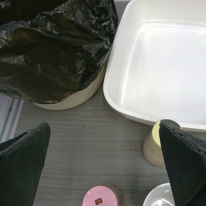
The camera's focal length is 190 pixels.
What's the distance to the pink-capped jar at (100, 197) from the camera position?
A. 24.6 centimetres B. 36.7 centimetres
A.

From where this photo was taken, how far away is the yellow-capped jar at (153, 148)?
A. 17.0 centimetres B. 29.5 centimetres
B.

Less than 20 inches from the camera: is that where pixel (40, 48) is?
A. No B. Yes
B.

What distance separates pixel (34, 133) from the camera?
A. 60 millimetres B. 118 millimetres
B.

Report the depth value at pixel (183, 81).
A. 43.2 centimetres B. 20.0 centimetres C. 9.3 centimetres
A.

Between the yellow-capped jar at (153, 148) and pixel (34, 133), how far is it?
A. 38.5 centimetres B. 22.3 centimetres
B.

